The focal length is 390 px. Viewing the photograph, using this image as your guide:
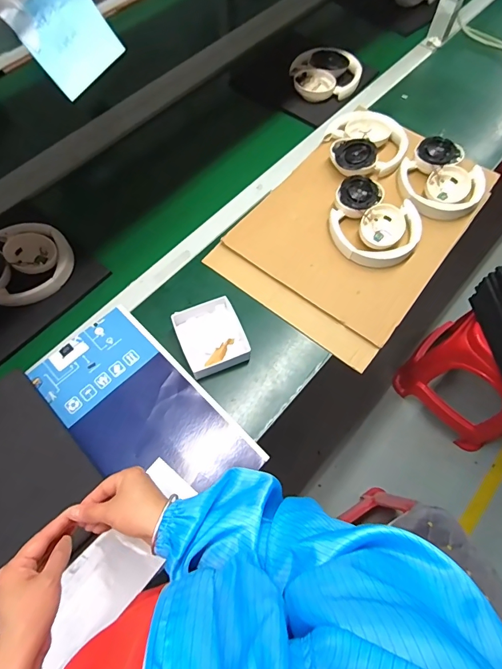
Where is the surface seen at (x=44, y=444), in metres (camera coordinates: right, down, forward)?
(-0.294, 0.157, 0.557)

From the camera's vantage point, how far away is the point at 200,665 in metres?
0.20

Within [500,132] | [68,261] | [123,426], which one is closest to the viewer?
[123,426]

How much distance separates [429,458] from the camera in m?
1.28

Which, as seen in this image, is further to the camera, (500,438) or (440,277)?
(440,277)

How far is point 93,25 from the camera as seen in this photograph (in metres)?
0.37

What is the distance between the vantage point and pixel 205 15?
1.30 metres

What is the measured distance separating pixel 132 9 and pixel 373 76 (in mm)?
725

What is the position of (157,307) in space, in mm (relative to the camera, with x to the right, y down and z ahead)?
(-160, -45, 666)

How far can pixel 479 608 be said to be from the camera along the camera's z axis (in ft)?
0.84

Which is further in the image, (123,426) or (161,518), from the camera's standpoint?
(123,426)

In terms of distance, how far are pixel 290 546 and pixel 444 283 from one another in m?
1.44

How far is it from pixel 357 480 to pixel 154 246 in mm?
953

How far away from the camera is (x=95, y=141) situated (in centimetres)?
84.8

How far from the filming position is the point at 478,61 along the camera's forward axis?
956 mm

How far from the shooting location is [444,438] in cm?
128.5

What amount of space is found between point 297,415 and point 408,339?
1.664 ft

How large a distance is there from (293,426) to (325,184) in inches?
35.87

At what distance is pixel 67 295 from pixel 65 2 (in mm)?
426

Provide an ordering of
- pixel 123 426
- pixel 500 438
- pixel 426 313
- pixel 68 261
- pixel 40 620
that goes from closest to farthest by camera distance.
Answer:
pixel 40 620, pixel 123 426, pixel 68 261, pixel 500 438, pixel 426 313

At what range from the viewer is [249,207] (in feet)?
2.47

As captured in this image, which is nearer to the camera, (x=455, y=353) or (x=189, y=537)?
(x=189, y=537)

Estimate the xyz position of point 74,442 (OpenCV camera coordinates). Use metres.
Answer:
(-0.255, 0.155, 0.565)
